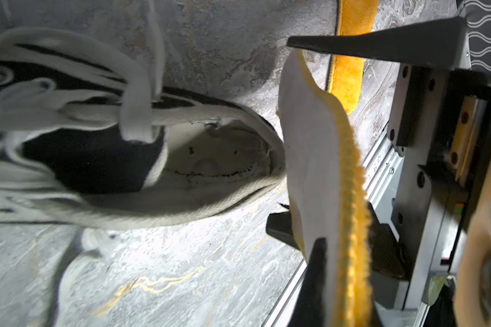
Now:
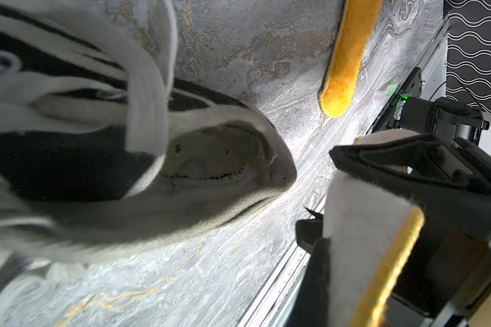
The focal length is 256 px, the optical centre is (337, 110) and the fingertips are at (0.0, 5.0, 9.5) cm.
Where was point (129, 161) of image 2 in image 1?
[141, 156]
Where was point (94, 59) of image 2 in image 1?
[106, 77]
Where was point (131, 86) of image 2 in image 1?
[125, 91]
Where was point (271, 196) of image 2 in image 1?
[268, 185]
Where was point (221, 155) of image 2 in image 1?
[230, 155]
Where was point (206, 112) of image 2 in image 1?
[191, 109]
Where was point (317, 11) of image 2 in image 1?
[312, 19]
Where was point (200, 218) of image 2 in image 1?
[206, 203]
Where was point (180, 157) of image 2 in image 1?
[194, 157]
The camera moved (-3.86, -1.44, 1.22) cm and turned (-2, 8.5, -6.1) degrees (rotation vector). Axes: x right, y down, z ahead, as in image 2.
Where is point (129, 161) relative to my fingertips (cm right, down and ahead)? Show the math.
Match in image 1: (141, 156)
Lens distortion: small
Without the rotation = (141, 156) rotated by (2, -8.5, 6.1) degrees = (70, 127)
Shift in x = 70 − 129 = -59 px
Pixels from centre = 70 − 337 = -267 px
Depth = (focal length × move right − pixels from centre × move ahead) ÷ shift = (256 × (-3.86) − (-267) × 1.22) ÷ (-59) = (-988.16 − (-325.74)) ÷ (-59) = -662.42 ÷ (-59) = 11.2 cm
Right of the camera = (x − centre x) × depth ÷ focal length = (129 − 337) × 11.2 ÷ 256 = -9.1 cm
Down from the camera = (y − centre y) × depth ÷ focal length = (161 − 110) × 11.2 ÷ 256 = 2.2 cm
From the fingertips = (right, down, depth) − fingertips = (-9.1, 2.2, 11.2) − (0.0, 5.0, 9.5) = (-9.1, -2.8, 1.7) cm
Between the fingers? no
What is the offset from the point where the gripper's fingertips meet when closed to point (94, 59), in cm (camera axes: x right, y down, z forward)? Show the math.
Match in image 1: (106, 77)
Lens distortion: small
Without the rotation = (106, 77) rotated by (2, -8.5, 6.1) degrees = (30, 31)
Shift in x = 30 − 94 = -64 px
Pixels from centre = 30 − 337 = -307 px
Depth = (focal length × move right − pixels from centre × move ahead) ÷ shift = (256 × (-3.86) − (-307) × 1.22) ÷ (-64) = (-988.16 − (-374.54)) ÷ (-64) = -613.62 ÷ (-64) = 9.6 cm
Right of the camera = (x − centre x) × depth ÷ focal length = (94 − 337) × 9.6 ÷ 256 = -9.1 cm
Down from the camera = (y − centre y) × depth ÷ focal length = (59 − 110) × 9.6 ÷ 256 = -1.9 cm
From the fingertips = (right, down, depth) − fingertips = (-9.1, -1.9, 9.6) − (0.0, 5.0, 9.5) = (-9.1, -6.9, 0.1) cm
Between the fingers? no
